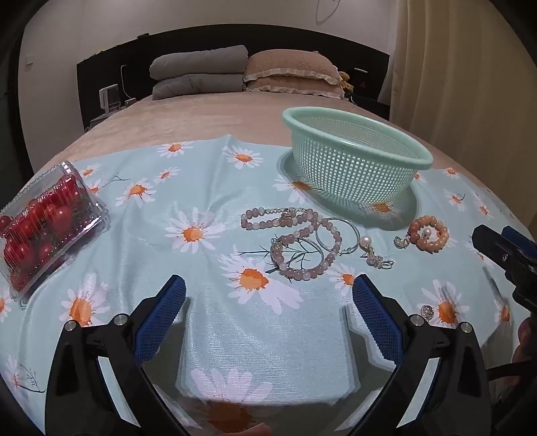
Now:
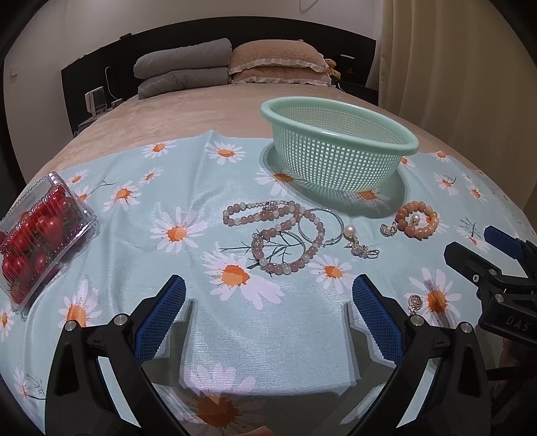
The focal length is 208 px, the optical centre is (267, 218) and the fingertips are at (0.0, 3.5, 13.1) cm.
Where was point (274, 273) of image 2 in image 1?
[294, 279]
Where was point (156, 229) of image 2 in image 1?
[171, 228]
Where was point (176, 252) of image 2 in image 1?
[191, 253]
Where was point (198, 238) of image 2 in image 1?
[215, 240]
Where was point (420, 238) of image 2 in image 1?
[431, 252]
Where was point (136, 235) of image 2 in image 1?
[150, 233]
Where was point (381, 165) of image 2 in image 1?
[395, 178]
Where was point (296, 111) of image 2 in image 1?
[315, 121]
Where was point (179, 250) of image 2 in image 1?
[195, 251]
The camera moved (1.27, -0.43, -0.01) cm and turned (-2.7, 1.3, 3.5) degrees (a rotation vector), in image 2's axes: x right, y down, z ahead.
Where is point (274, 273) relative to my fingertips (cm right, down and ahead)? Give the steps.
Same point in image 1: (294, 279)
Lens distortion: small
With the camera's turn undone = (294, 279) rotated by (2.7, -1.3, -3.5) degrees = (292, 267)
Disparity in x = 292 - 274 = 18 px
Pixels from centre = 292 - 267 = 25 px
Depth = (focal length * move right - pixels from centre * move ahead) / disparity = (208 * 1.27 - 25 * (-0.01)) / 18 = (264.16 - (-0.25)) / 18 = 264.41 / 18 = 14.7 cm
Right of the camera = (x - centre x) * depth / focal length = (274 - 267) * 14.7 / 208 = 0.5 cm
Down from the camera = (y - centre y) * depth / focal length = (273 - 218) * 14.7 / 208 = 3.9 cm
Offset = (right, down, depth) - fingertips = (0.5, 3.9, 14.7) - (0.0, 3.5, 13.1) = (0.5, 0.4, 1.6) cm
Between the fingers? maybe
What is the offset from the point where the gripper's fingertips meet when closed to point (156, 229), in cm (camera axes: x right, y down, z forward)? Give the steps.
Same point in image 1: (171, 228)
Lens distortion: too large to triangulate
Estimated depth: about 17.4 cm
Right of the camera: about -10.5 cm
Down from the camera: about 1.1 cm
Offset = (right, down, depth) - fingertips = (-10.5, 1.1, 17.4) - (0.0, 3.5, 13.1) = (-10.5, -2.4, 4.3) cm
Between the fingers? no
